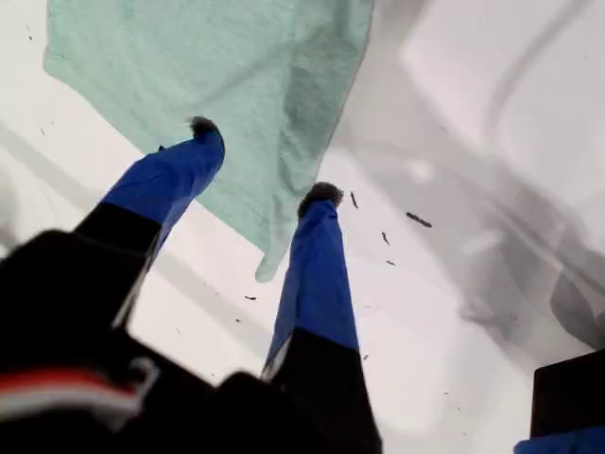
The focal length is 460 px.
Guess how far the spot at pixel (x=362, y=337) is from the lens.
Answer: 0.317 m
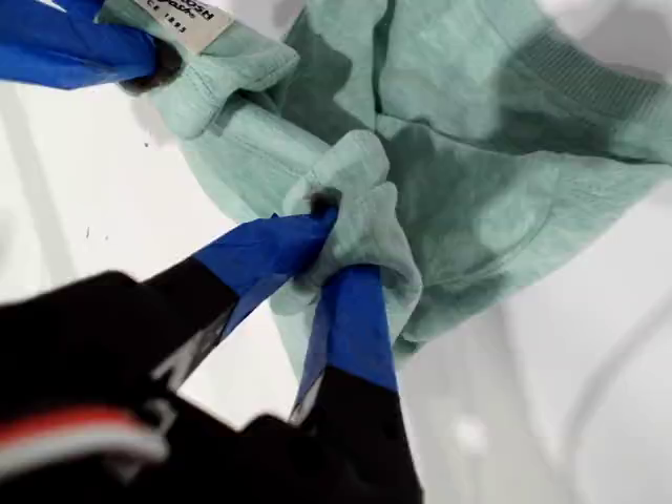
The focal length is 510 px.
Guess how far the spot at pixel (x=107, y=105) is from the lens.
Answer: 0.335 m
